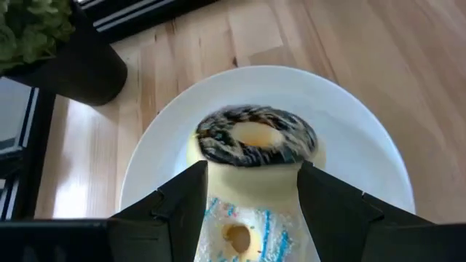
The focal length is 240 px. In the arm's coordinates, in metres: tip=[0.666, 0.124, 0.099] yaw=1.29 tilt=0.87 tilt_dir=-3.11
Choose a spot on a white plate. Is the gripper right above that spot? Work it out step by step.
White plate: at (364, 145)
Spot straight below the gripper: (256, 174)
Error right in the picture ≈ 0.058 m
Error up in the picture ≈ 0.030 m
Picture right, in the arm's axes = (cos(yaw), sin(yaw)) = (cos(1.29), sin(1.29)) = (0.277, 0.961)
Picture up, in the arm's axes = (-sin(yaw), cos(yaw)) = (-0.961, 0.277)
Move = error right × picture right + error up × picture up = 0.058 × (0.277, 0.961) + 0.030 × (-0.961, 0.277) = (-0.013, 0.064) m
Target = tip + move = (0.666, 0.124) + (-0.013, 0.064) = (0.653, 0.188) m
Distance to move = √((-0.013)² + 0.064²) = 0.065 m
Lined up (within 0.02 m)? 0.065 ≥ 0.02, so no
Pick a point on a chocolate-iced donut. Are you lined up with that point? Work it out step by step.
Chocolate-iced donut: at (254, 137)
Spot straight below the gripper: (256, 174)
Error right in the picture ≈ -0.002 m
Error up in the picture ≈ 0.020 m
Picture right, in the arm's axes = (cos(yaw), sin(yaw)) = (cos(1.29), sin(1.29)) = (0.277, 0.961)
Picture up, in the arm's axes = (-sin(yaw), cos(yaw)) = (-0.961, 0.277)
Move = error right × picture right + error up × picture up = -0.002 × (0.277, 0.961) + 0.020 × (-0.961, 0.277) = (-0.020, 0.004) m
Target = tip + move = (0.666, 0.124) + (-0.020, 0.004) = (0.646, 0.128) m
Distance to move = √((-0.020)² + 0.004²) = 0.02040 m
Lined up (within 0.02 m)? 0.02040 ≥ 0.02, so no
